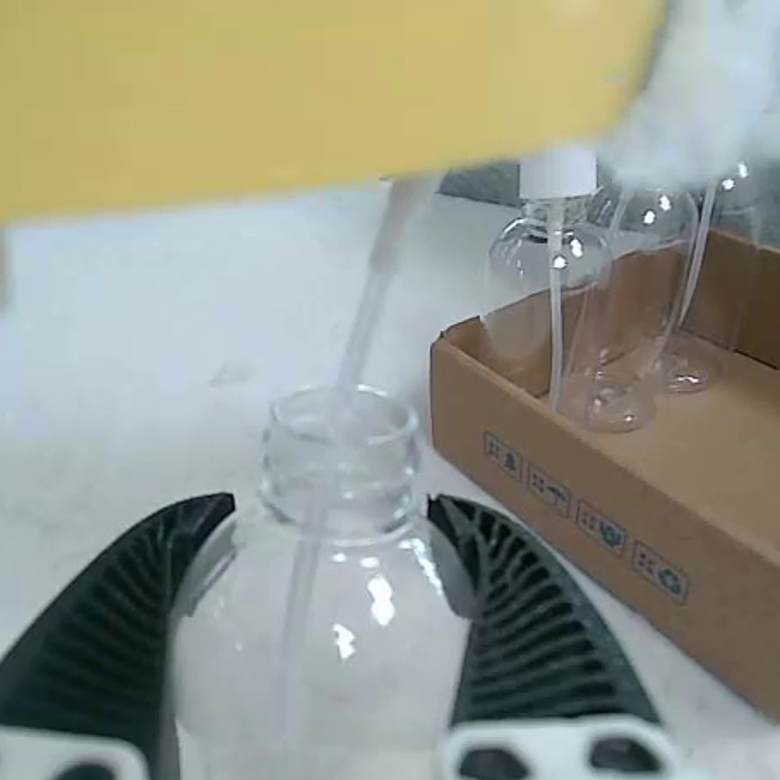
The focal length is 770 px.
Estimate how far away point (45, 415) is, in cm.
37.5
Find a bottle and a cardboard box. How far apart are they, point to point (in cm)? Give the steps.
Bottle: at (321, 616), depth ≈ 10.4 cm
Cardboard box: at (756, 575), depth ≈ 20.1 cm
Gap across the image ≈ 11.2 cm
Depth gap = 20.1 - 10.4 = 9.7 cm
Straight-line distance = √(gap across the image² + depth gap²) = √(11.2² + 9.7²) = 14.8 cm
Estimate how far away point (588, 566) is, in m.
0.260
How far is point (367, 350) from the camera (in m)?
0.403
